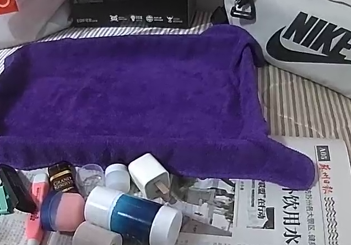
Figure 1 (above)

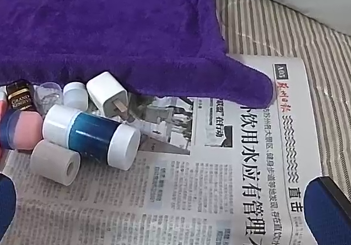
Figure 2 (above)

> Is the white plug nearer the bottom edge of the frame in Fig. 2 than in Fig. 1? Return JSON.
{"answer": "no"}
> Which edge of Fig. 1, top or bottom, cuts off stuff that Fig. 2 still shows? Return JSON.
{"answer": "bottom"}
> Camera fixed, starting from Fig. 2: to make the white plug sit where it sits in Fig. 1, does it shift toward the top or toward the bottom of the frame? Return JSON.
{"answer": "toward the bottom"}
